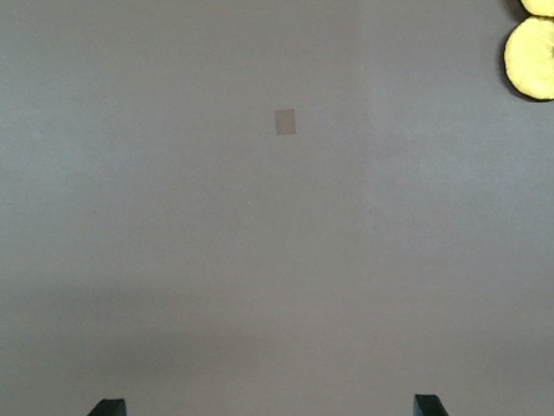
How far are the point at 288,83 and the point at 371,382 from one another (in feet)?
1.22

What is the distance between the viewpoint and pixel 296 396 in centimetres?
57.9

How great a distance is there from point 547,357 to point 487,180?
0.23 m

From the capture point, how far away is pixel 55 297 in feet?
1.94

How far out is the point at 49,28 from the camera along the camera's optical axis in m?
0.59

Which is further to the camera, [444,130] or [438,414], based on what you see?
[444,130]

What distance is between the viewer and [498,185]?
56.5 cm

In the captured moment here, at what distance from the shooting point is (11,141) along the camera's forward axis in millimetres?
590

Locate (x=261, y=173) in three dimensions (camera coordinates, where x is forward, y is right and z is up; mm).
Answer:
(577, -18, 41)

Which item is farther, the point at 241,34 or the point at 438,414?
the point at 241,34

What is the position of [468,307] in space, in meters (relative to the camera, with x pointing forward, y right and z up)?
(0.568, 0.232, -0.121)

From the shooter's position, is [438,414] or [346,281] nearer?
[438,414]

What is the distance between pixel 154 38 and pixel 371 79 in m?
0.26

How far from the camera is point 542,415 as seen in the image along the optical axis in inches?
22.28

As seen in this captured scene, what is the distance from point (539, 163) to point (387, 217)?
0.639 feet

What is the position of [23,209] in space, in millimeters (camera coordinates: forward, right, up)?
(591, -302, -2)

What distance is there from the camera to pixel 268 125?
1.889 feet

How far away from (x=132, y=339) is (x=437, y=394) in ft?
1.23

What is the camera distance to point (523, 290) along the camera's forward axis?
56.5 cm

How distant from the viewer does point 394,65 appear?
569 mm

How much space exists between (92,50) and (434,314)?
0.51 meters
